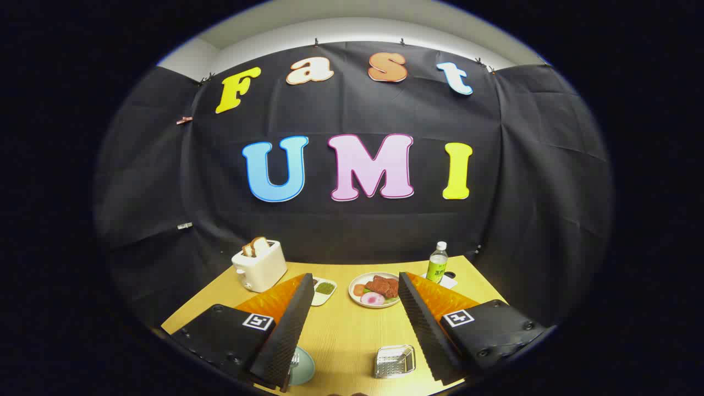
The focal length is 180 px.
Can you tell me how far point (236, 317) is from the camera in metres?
0.059

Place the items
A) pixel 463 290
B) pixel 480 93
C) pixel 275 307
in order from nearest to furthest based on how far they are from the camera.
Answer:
pixel 275 307 → pixel 463 290 → pixel 480 93

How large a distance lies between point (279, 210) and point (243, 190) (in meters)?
0.232

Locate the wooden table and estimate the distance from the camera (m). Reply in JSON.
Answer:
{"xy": [341, 329], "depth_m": 0.388}

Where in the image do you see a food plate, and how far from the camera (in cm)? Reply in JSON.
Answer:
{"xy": [375, 290], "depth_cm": 54.8}

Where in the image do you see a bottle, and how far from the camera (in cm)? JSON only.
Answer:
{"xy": [436, 262], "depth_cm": 50.9}

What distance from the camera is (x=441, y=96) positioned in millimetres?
687

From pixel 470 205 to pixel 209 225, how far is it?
148.4 cm

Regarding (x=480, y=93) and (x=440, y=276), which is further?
(x=480, y=93)

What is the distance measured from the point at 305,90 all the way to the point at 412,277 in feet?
3.092

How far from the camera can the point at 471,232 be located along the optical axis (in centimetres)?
83.1

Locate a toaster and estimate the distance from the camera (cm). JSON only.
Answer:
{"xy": [259, 265], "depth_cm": 53.5}

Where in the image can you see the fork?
(295, 361)

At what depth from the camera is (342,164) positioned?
2.462ft

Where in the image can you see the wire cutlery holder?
(394, 361)

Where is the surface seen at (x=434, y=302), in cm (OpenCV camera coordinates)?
(4.9, 6.9, 8.9)

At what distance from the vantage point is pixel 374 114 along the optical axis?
71.2cm

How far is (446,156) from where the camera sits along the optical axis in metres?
0.748

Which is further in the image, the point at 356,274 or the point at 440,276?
the point at 356,274

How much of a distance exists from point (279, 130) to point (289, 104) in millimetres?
161

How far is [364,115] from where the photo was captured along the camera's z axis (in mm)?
712

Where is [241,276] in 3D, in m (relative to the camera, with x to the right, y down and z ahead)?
(-0.423, 0.300, 0.517)

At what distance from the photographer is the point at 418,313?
87mm
